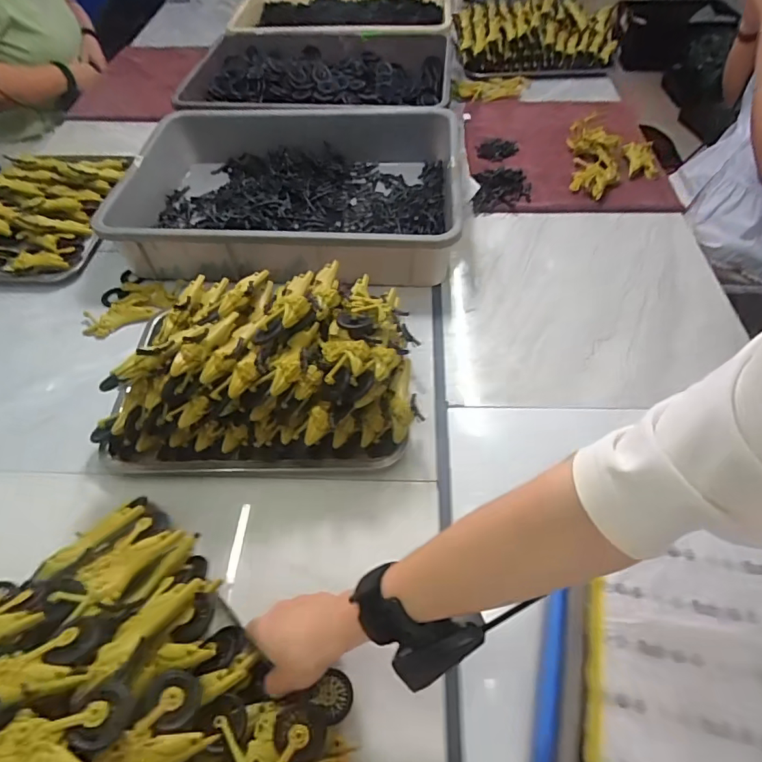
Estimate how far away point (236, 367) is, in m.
0.505
